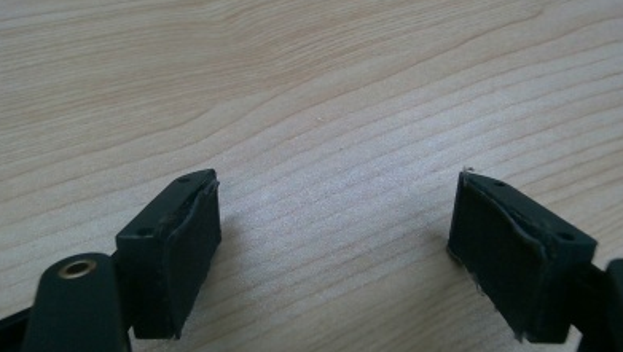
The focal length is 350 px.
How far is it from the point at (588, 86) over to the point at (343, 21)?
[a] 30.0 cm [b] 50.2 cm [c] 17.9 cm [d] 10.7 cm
[d]
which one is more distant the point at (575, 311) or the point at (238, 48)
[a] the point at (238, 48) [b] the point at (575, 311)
[a]
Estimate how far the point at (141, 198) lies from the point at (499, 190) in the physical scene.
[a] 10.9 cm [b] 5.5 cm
[a]
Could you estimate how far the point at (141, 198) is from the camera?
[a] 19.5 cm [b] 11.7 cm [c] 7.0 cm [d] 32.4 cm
[b]
